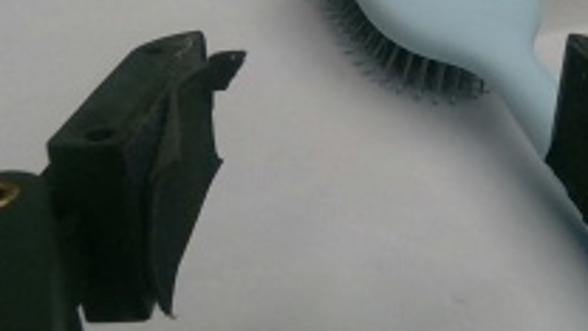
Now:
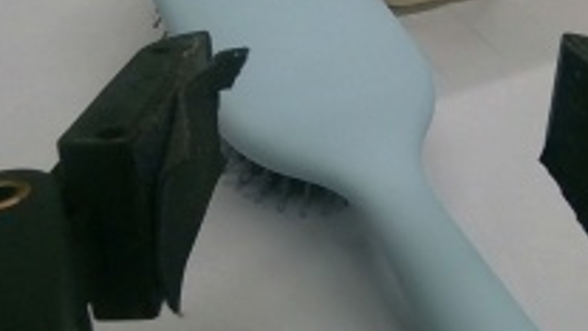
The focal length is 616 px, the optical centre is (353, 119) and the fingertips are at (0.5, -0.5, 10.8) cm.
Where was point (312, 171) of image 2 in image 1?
[454, 53]
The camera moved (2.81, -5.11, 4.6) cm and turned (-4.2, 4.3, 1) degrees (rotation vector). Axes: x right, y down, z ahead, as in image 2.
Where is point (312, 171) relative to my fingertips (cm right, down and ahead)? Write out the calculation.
Match in image 1: (454, 53)
Lens distortion: small
Corrected for the turn = (454, 53) rotated by (4.2, -4.3, -1) degrees = (406, 6)
Shift in y = 6 - 171 = -165 px
Pixels from centre = 6 - 119 = -113 px
Depth = (focal length * move down - pixels from centre * move ahead) / shift = (616 * (-5.11) - (-113) * 4.6) / (-165) = (-3147.76 - (-519.8)) / (-165) = -2627.96 / (-165) = 15.9 cm
Right of the camera = (x - centre x) * depth / focal length = (312 - 353) * 15.9 / 616 = -1.1 cm
Down from the camera = (y - centre y) * depth / focal length = (171 - 119) * 15.9 / 616 = 1.3 cm
Offset = (right, down, depth) - fingertips = (-1.1, 1.3, 15.9) - (0.5, -0.5, 10.8) = (-1.6, 1.8, 5.1) cm
Between the fingers? no
